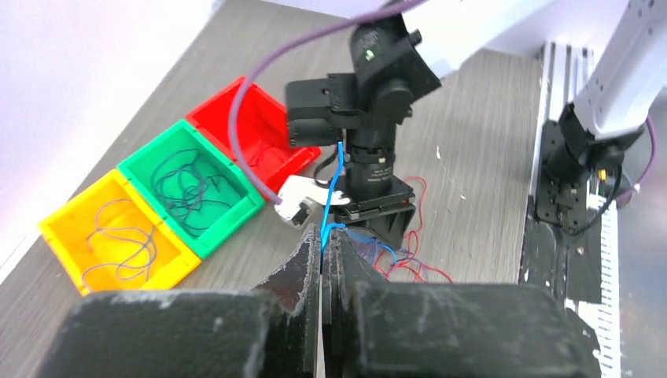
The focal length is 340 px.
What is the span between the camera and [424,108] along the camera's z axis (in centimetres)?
62.2

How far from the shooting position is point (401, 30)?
0.28 m

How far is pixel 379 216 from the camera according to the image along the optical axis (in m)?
0.39

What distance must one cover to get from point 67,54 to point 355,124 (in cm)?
50.1

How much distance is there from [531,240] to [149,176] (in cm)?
59.1

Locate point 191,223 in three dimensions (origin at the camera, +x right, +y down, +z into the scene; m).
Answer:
(-0.220, 0.052, 0.525)

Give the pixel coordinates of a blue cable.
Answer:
(331,187)

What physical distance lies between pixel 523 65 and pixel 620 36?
1.166 ft

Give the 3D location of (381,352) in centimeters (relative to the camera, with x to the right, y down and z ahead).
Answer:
(0.4, 1.5, 3.1)

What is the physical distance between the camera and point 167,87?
0.67m

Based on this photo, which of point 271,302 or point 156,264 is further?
point 156,264

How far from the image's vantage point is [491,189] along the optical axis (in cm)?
54.2

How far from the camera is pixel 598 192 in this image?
0.53 metres

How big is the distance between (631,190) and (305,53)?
620 mm

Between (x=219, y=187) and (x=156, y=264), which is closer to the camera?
(x=156, y=264)

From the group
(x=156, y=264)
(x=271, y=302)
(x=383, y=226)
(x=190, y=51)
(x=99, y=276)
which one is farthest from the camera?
(x=190, y=51)

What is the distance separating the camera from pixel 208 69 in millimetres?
686

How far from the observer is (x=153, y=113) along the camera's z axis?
638 mm
